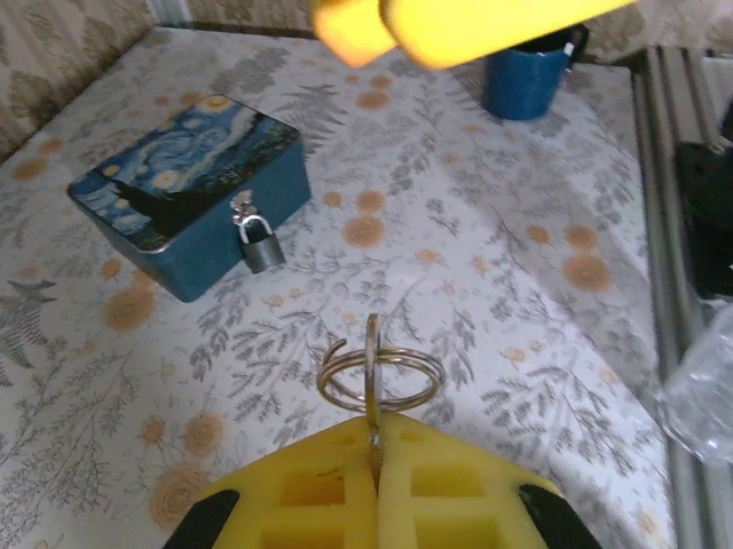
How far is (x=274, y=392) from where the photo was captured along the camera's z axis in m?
0.338

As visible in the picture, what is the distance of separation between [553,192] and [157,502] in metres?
0.429

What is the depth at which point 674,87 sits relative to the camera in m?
0.535

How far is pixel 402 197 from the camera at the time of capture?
0.453 meters

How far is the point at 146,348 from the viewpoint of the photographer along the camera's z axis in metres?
0.366

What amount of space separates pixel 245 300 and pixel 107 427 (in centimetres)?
14.0

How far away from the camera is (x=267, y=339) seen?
1.200 feet

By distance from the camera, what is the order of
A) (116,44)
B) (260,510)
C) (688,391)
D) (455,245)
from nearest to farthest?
1. (260,510)
2. (688,391)
3. (455,245)
4. (116,44)

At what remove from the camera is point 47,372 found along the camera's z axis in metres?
0.358

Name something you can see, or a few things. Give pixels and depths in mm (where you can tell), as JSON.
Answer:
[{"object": "blue painted tin", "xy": [172, 206], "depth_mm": 356}, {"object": "key", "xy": [372, 367]}, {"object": "small grey padlock", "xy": [261, 244], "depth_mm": 389}, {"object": "blue mug", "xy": [525, 80], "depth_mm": 467}]

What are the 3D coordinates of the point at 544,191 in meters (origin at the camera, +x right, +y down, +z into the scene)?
(0.175, -0.084, 0.446)

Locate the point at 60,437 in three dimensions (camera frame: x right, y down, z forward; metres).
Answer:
(-0.229, 0.120, 0.326)

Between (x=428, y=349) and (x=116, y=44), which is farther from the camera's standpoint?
(x=116, y=44)

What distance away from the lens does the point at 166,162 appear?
38.8 centimetres

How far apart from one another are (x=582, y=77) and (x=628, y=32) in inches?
4.11

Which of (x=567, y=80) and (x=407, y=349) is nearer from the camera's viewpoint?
(x=407, y=349)

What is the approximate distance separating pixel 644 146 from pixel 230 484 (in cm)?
54.9

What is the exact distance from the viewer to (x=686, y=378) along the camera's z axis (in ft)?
0.980
